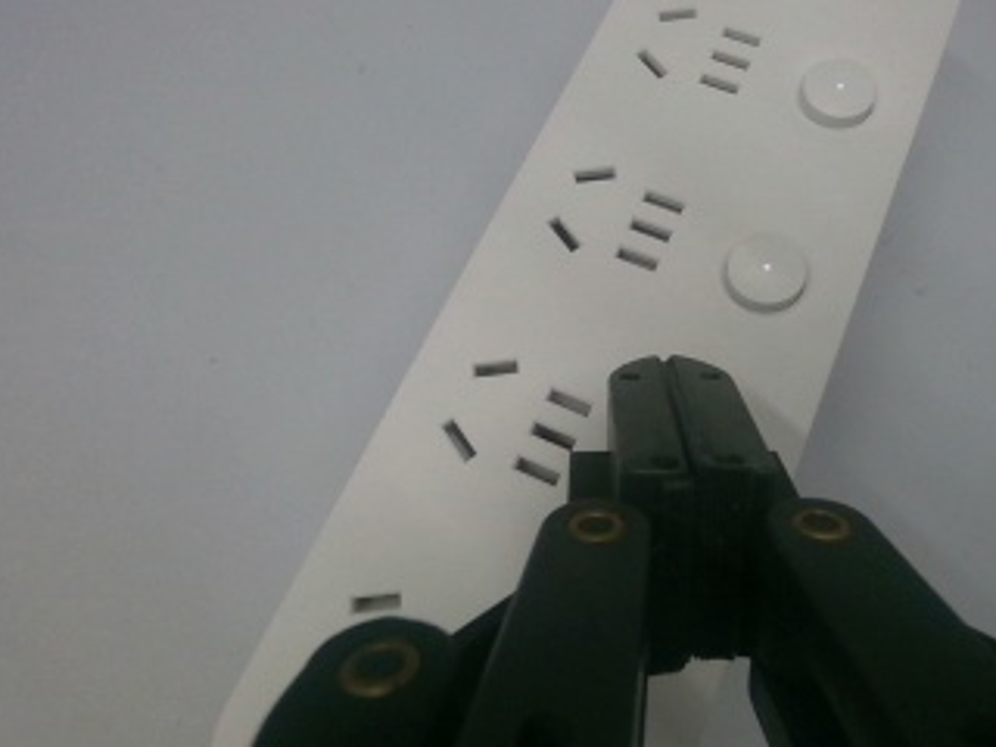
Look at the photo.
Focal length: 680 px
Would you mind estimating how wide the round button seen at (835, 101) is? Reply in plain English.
The true width of the round button seen at (835, 101) is 1.4 centimetres.
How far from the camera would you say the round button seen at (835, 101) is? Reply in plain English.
In camera coordinates, the round button seen at (835, 101) has a depth of 13.0 centimetres.
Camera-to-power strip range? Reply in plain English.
In this image, the depth of the power strip is roughly 12.3 centimetres.
